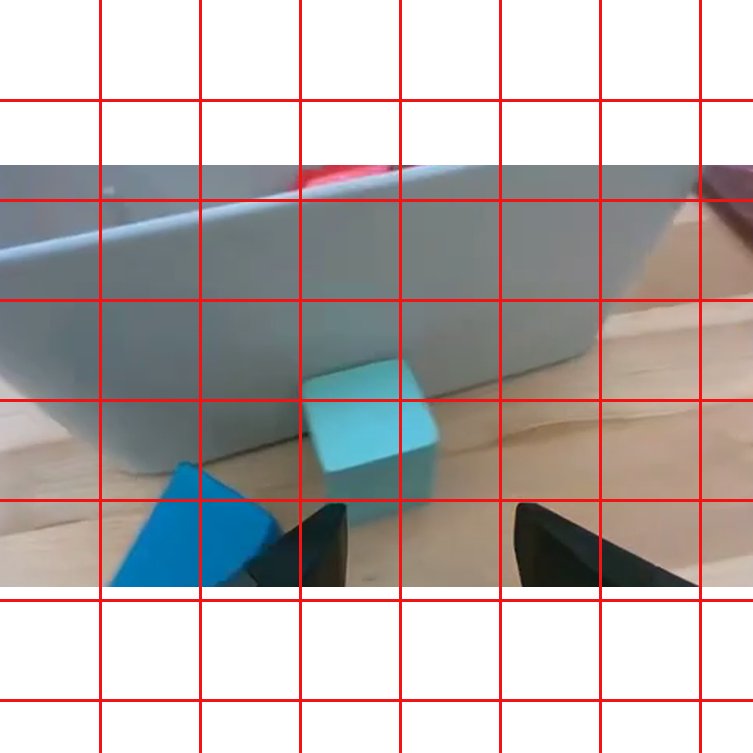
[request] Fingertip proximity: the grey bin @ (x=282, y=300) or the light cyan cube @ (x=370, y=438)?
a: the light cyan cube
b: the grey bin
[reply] a
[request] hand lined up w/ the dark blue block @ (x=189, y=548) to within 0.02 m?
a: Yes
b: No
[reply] b
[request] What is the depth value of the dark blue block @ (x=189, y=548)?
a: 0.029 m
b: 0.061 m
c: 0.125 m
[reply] c
